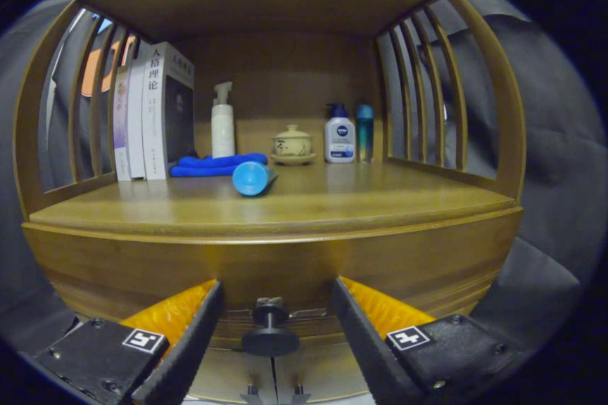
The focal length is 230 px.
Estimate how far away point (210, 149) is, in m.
0.463
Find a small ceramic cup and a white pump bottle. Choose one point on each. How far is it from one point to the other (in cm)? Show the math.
Small ceramic cup: at (292, 145), depth ≈ 39.1 cm
White pump bottle: at (220, 117), depth ≈ 40.1 cm
Gap in the image plane ≈ 15.2 cm
Depth gap = 40.1 − 39.1 = 1.0 cm
Total distance = √(gap in the image plane² + depth gap²) = √(15.2² + 1.0²) = 15.2 cm
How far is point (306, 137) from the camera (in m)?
0.391
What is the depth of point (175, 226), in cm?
13.2
